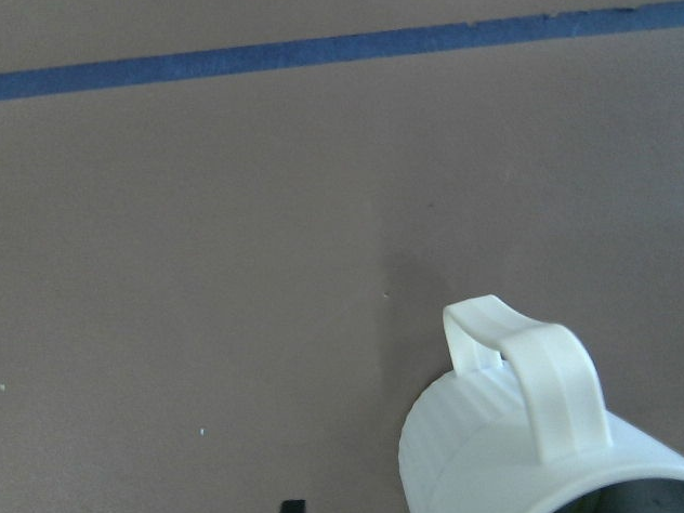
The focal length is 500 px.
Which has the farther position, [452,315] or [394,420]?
[394,420]

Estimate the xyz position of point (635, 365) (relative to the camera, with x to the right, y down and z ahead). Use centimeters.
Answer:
(12.2, 4.5, 20.9)

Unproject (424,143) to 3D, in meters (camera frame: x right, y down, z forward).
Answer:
(0.032, -0.044, 0.198)

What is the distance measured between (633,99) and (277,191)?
14.7cm

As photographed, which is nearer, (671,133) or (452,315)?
(452,315)

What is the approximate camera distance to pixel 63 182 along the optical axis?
0.19 m

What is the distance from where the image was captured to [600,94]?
0.660 feet

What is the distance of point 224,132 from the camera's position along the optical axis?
0.19 meters

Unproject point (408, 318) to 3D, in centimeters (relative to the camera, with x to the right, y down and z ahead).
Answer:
(2.7, 2.5, 20.2)

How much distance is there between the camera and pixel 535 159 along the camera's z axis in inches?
7.92

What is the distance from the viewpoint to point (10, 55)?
18.6 centimetres

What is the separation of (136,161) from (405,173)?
103 millimetres

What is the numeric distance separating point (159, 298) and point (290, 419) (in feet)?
0.23

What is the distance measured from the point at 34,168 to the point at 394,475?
0.608 ft

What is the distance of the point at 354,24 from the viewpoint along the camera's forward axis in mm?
194

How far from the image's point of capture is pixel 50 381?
0.20 meters

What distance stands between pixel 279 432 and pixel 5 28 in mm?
185

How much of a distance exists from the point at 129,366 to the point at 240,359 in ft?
0.14

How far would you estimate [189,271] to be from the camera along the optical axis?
0.20 m

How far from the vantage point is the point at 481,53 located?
0.20 meters
